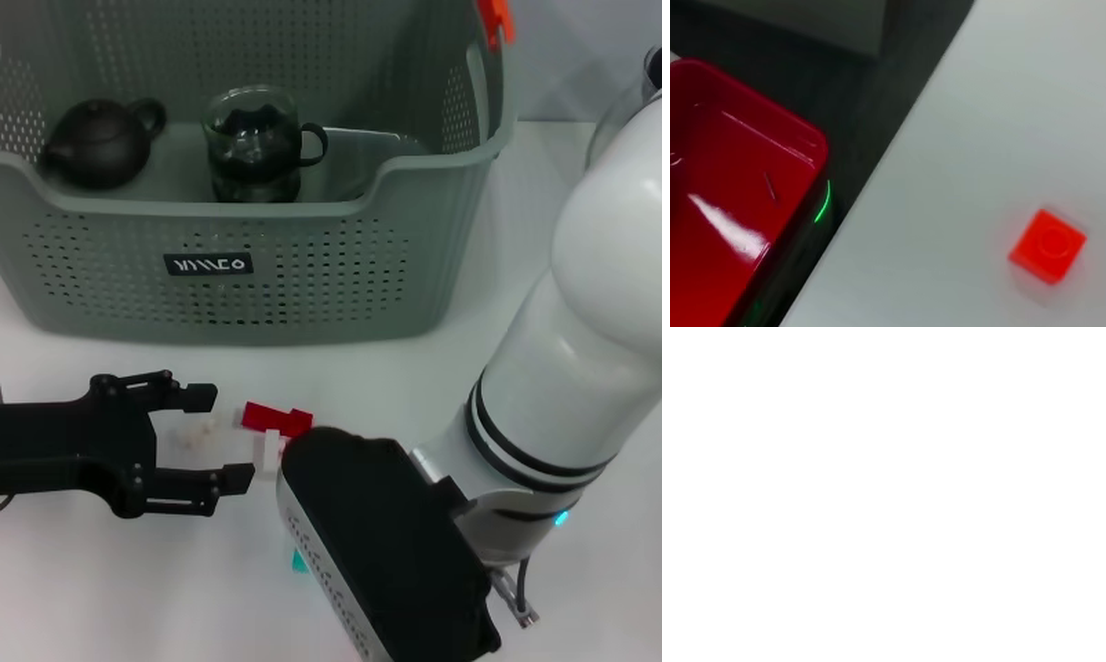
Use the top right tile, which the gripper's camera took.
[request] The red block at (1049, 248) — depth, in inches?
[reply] 8.3 inches
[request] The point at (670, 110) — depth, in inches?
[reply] 27.5 inches
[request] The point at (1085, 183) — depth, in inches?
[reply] 8.8 inches
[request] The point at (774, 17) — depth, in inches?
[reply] 37.6 inches
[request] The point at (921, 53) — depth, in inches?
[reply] 38.3 inches
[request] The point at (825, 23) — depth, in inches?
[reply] 36.5 inches
